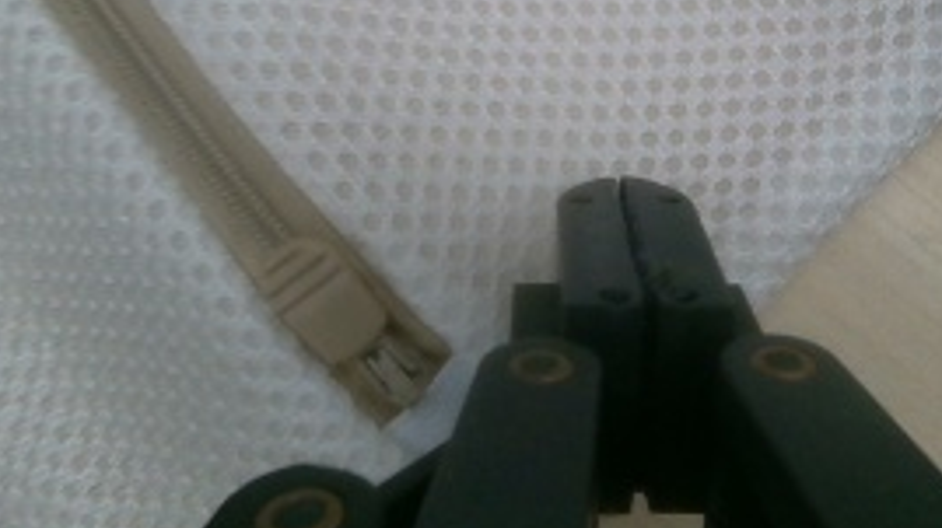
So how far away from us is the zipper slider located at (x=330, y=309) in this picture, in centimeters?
9.8 centimeters.
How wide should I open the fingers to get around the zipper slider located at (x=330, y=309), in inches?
0.4 inches.
